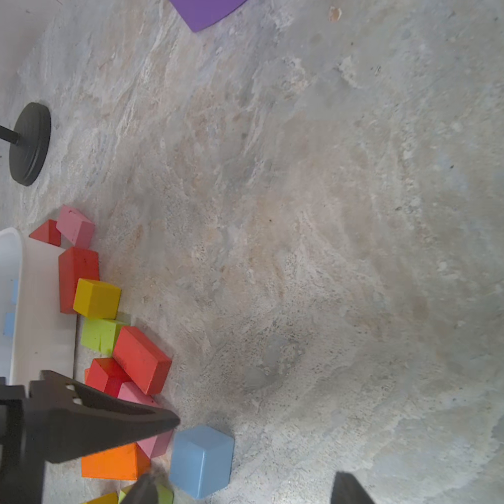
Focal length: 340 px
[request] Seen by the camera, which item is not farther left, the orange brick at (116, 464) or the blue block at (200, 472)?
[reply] the blue block
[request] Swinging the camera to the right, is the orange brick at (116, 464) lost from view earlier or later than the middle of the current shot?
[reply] earlier
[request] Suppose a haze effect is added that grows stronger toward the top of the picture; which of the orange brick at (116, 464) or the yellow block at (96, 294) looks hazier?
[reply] the yellow block
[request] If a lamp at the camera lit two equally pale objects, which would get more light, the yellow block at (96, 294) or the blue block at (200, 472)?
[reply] the blue block
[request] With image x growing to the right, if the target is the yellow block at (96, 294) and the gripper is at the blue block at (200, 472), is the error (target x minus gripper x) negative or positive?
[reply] negative
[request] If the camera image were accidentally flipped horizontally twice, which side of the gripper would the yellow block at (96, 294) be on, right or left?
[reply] left
